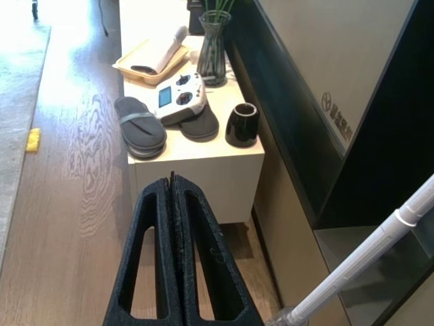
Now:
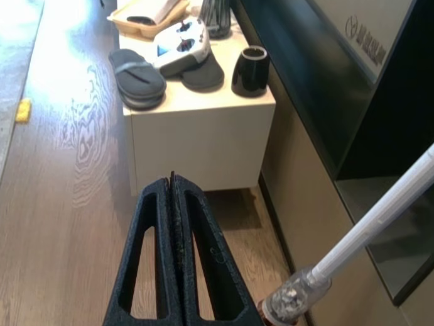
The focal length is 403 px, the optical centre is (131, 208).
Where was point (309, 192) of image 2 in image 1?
[293, 233]
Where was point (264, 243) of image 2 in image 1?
[255, 273]
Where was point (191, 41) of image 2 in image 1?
[189, 95]
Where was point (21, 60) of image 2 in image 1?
[30, 89]
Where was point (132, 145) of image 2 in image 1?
[135, 187]
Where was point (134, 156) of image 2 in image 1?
[137, 196]
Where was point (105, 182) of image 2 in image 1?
[110, 212]
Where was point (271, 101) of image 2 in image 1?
[260, 150]
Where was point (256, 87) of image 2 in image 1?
[247, 137]
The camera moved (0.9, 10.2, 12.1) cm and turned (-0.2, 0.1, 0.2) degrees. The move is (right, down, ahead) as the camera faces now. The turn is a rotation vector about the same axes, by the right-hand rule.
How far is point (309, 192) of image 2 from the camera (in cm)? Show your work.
Same point in image 1: (293, 233)
Lens distortion: small
With the camera's turn undone = (293, 233) rotated by (0.2, -0.1, -0.2) degrees = (292, 231)
Shift in y = 231 - 192 = 39 px
Pixels from centre = 231 - 208 = 23 px
Depth = (focal length * move down - pixels from centre * move ahead) / shift = (403 * 10.2 - 23 * 12.1) / 39 = (4110.6 - 278.3) / 39 = 3832.3 / 39 = 98.3 cm
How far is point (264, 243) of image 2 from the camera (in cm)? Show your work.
Same point in image 1: (255, 273)
Lens distortion: small
With the camera's turn undone = (255, 273) rotated by (0.2, -0.1, -0.2) degrees = (254, 271)
Shift in y = 271 - 243 = 28 px
Pixels from centre = 271 - 208 = 63 px
Depth = (focal length * move down - pixels from centre * move ahead) / shift = (403 * 10.2 - 63 * 12.1) / 28 = (4110.6 - 762.3) / 28 = 3348.3 / 28 = 119.6 cm
